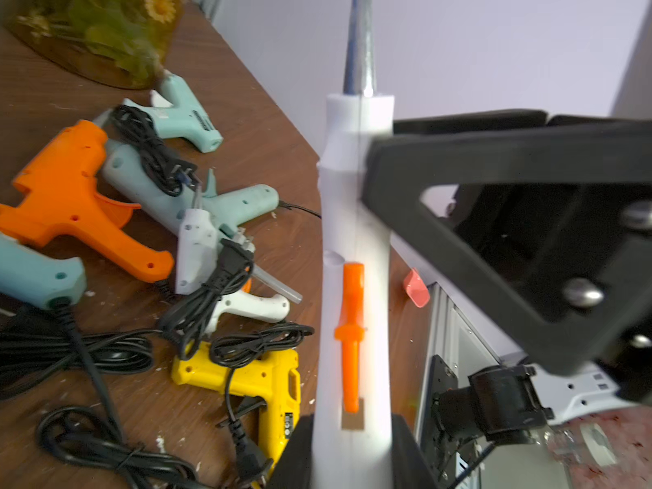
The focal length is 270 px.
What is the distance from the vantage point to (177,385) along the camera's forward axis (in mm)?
224

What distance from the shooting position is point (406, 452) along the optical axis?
2.50 inches

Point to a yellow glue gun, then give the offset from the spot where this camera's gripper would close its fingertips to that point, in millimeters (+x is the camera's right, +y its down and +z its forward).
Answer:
(263, 377), offset (-62, 57, 154)

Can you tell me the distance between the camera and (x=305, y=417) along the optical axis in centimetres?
7.2

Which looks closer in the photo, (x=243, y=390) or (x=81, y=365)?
(x=81, y=365)

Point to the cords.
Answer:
[35, 355]

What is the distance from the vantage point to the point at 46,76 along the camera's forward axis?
0.288 metres

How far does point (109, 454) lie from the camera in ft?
0.564

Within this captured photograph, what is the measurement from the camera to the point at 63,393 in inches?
7.25

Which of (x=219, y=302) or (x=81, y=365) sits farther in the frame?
(x=219, y=302)

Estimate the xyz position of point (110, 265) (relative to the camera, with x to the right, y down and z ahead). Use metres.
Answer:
(-0.178, 0.017, 0.238)

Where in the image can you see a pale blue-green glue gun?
(188, 115)

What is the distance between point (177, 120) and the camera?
327 millimetres

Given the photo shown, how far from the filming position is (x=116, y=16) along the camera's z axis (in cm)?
29.3

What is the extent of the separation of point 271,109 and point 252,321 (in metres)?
0.403

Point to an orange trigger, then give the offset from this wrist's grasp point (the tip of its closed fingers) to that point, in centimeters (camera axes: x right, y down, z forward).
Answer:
[353, 331], offset (0.1, -3.7, -2.5)

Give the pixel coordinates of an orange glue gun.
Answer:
(69, 194)

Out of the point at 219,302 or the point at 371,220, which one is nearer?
the point at 371,220

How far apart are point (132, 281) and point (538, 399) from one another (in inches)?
17.78

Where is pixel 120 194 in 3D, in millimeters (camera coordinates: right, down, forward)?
(-190, -43, 270)

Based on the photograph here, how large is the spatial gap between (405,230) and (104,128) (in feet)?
0.994

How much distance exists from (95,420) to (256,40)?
63.8 centimetres

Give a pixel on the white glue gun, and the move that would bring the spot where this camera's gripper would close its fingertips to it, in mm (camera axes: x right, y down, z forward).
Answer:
(353,237), offset (2, -59, -18)
